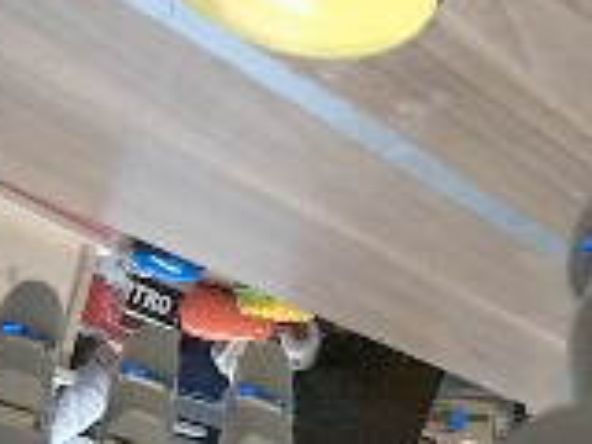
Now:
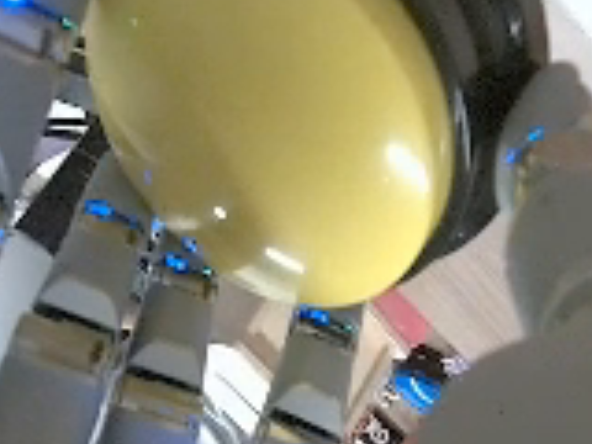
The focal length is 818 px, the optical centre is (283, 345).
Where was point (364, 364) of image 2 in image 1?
[69, 271]
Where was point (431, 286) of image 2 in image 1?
[73, 191]
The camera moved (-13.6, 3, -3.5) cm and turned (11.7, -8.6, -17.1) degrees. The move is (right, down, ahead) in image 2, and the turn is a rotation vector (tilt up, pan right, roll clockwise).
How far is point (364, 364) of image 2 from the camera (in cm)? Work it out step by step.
In image 1: (69, 271)
Lens distortion: small, but non-square pixels can throw off triangulation
Depth by eye ≈ 69.3 cm
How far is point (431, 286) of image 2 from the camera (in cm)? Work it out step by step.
In image 1: (73, 191)
Lens distortion: small, but non-square pixels can throw off triangulation
Depth by eye ≈ 55.3 cm
